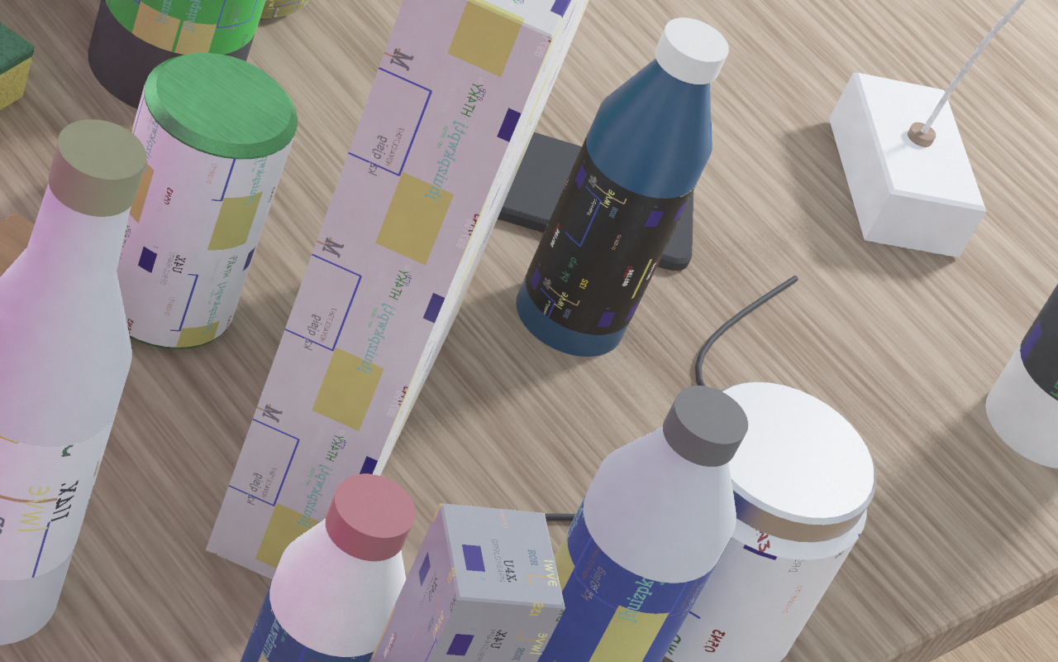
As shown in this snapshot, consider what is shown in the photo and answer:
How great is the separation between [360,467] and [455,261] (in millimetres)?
116

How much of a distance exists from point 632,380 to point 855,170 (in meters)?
0.23

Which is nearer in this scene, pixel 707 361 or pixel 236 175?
pixel 236 175

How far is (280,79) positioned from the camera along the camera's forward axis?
129.3 centimetres

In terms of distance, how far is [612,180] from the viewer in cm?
114.7

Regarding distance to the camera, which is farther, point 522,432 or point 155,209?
point 522,432

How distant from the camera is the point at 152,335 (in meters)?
1.12

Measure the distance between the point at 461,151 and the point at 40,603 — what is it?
250mm

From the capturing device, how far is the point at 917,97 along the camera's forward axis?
4.591 ft

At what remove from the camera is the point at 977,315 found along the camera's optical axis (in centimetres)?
133.9

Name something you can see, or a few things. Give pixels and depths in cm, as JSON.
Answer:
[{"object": "bottle", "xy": [624, 196], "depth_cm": 114.8}]

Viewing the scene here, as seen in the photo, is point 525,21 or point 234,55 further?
point 234,55

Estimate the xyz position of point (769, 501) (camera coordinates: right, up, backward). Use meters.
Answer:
(0.097, -0.068, -1.027)

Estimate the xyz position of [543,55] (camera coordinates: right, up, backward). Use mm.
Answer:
(5, 93, -863)

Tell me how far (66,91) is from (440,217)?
0.38 m

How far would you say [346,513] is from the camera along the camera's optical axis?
90.0 centimetres

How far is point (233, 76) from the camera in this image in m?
1.08

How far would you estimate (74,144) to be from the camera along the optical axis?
0.85m
